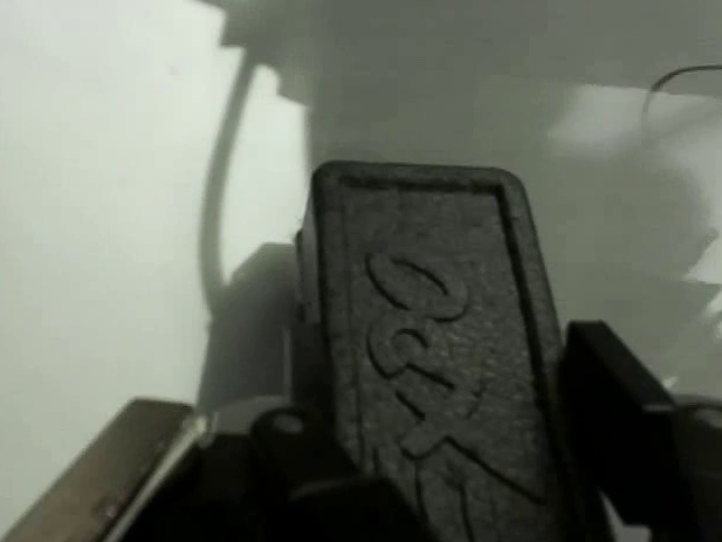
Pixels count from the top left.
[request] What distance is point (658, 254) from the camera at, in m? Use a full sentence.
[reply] In this image, the depth of point (658, 254) is roughly 0.256 m.
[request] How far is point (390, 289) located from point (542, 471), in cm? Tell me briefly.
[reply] As the crow flies, point (390, 289) to point (542, 471) is 4.5 cm.
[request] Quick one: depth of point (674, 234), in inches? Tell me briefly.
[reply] Point (674, 234) is at a depth of 10.1 in.
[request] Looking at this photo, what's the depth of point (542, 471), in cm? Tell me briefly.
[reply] The camera sees point (542, 471) at a depth of 14.9 cm.
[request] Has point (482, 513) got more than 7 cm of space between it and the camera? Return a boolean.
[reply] True
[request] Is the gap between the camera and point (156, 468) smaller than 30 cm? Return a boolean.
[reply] True
